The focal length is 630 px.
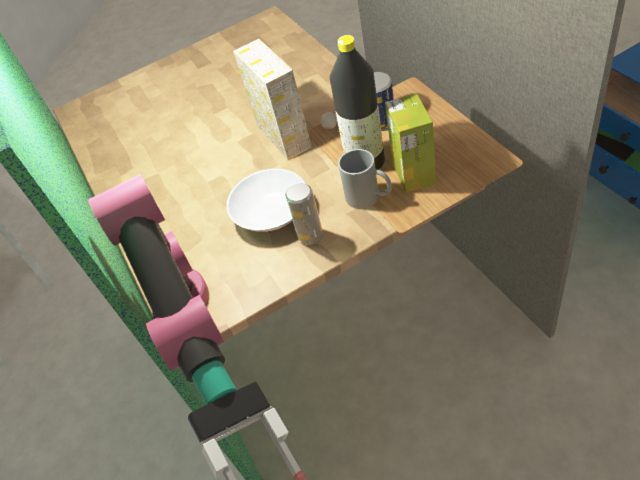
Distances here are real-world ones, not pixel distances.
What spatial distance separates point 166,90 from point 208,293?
737mm

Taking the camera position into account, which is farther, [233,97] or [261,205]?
[233,97]

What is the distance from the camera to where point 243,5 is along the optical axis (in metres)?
3.798

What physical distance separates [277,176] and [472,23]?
2.148ft

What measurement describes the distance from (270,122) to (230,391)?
70.2 centimetres

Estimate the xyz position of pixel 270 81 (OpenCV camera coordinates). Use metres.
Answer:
(-0.102, -0.327, 1.294)

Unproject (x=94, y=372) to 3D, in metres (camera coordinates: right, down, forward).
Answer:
(-0.824, 0.484, 2.294)

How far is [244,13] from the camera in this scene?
12.256 feet

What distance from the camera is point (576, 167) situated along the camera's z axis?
4.915 feet

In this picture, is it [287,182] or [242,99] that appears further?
[242,99]

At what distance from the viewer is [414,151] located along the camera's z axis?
124.4 cm

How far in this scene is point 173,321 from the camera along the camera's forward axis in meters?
0.945

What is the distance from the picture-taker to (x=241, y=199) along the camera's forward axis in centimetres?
136.9

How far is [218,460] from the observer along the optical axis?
855 millimetres

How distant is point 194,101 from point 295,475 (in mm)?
1102

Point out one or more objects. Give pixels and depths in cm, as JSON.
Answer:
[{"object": "bowl", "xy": [262, 200], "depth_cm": 138.2}]

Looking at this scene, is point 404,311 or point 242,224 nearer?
point 242,224

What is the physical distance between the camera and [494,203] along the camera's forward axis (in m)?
1.939
